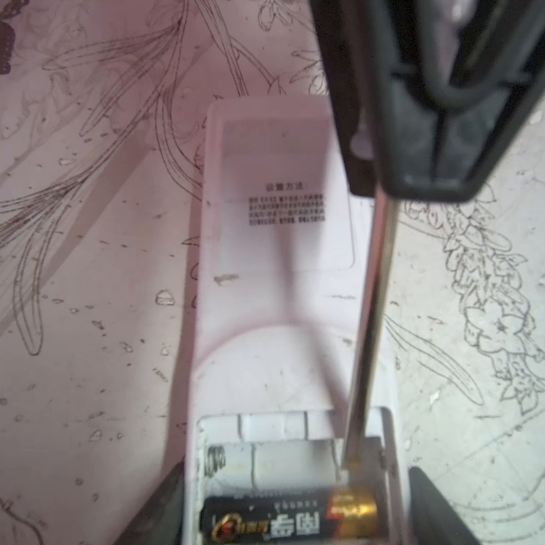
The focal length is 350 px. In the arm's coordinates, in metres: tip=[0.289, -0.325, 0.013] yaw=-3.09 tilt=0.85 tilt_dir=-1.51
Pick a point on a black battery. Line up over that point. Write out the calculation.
Black battery: at (321, 513)
Where the gripper would land: (293, 490)
Gap right in the image: about 0.007 m
Gap up in the image: about -0.004 m
Image right, in the arm's axes = (cos(yaw), sin(yaw)) = (cos(-3.09), sin(-3.09)) = (-0.999, -0.052)
Image up, in the arm's axes = (-sin(yaw), cos(yaw)) = (0.052, -0.999)
Move = gap right * image right + gap up * image up = 0.007 * (-0.999, -0.052) + (-0.004) * (0.052, -0.999) = (-0.007, 0.004) m
Target = tip + move = (0.289, -0.325) + (-0.007, 0.004) = (0.282, -0.321) m
Length of the move = sqrt((-0.007)^2 + 0.004^2) = 0.008 m
Lined up to begin with (within 0.02 m)? 0.008 < 0.02, so yes
